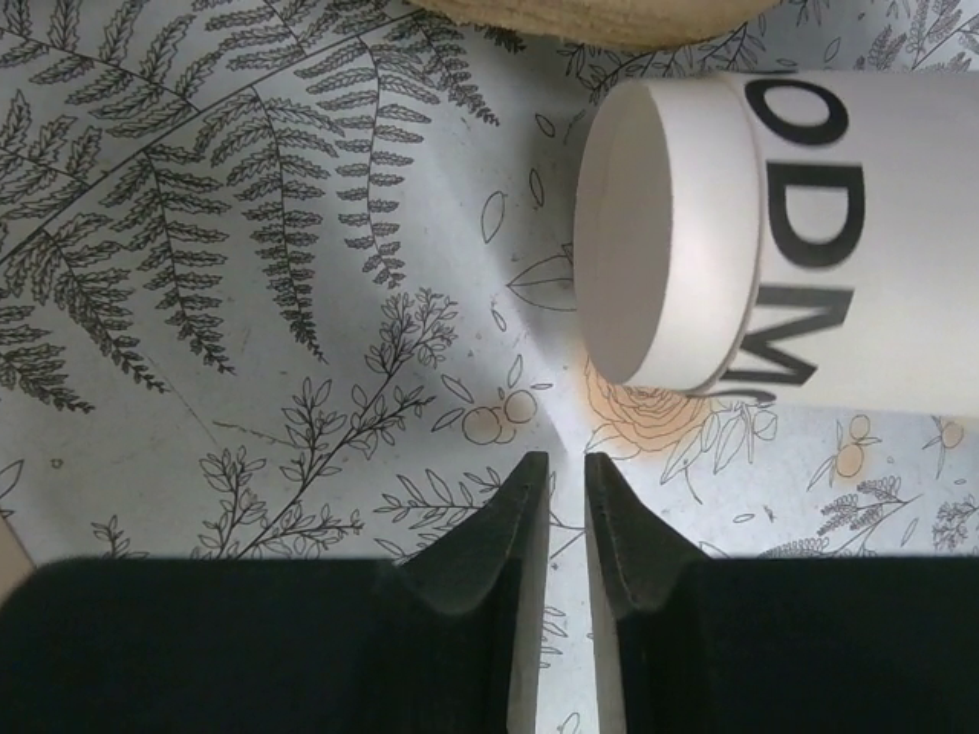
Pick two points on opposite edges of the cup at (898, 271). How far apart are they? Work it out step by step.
Physical size: about 6.5 cm
Endpoints: (898, 74), (898, 412)
Size in the image = 412 - 74 = 338 px
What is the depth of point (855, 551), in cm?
21.1
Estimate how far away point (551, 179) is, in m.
0.161
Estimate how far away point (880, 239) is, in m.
0.112
